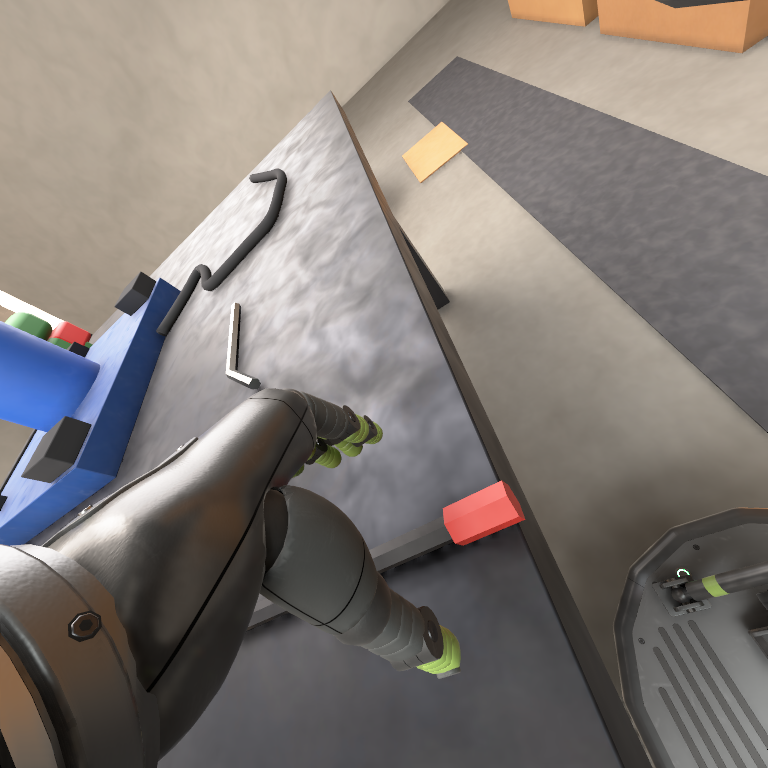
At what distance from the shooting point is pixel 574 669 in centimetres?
15.6

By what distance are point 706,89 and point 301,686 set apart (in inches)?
83.77

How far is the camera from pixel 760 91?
116.1 centimetres

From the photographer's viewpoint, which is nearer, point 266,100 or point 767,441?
point 767,441

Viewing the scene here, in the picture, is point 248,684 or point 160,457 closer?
point 248,684

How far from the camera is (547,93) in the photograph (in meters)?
1.858

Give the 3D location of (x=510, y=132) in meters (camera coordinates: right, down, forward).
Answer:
(0.704, -1.400, 1.887)

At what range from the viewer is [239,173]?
183.07 inches

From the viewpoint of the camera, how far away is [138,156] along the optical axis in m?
4.316

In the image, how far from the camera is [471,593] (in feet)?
0.637

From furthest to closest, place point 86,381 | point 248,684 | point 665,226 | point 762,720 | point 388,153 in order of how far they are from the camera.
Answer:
point 388,153, point 665,226, point 86,381, point 762,720, point 248,684

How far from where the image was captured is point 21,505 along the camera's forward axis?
2.031 ft

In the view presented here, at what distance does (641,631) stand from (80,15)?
6.088 meters

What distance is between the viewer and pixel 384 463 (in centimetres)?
27.2

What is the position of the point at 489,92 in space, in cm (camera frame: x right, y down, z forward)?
(69.8, -192.8, 224.2)

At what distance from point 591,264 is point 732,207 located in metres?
0.380

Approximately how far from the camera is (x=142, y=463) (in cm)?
54.6

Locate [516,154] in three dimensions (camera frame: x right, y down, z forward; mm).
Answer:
(689, -1193, 1762)

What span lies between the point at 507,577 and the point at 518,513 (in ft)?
0.122

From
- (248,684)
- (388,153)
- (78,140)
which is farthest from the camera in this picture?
(78,140)

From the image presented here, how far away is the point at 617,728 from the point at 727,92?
198.7cm

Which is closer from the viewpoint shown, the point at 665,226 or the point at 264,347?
the point at 264,347

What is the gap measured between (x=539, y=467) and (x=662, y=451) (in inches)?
11.63
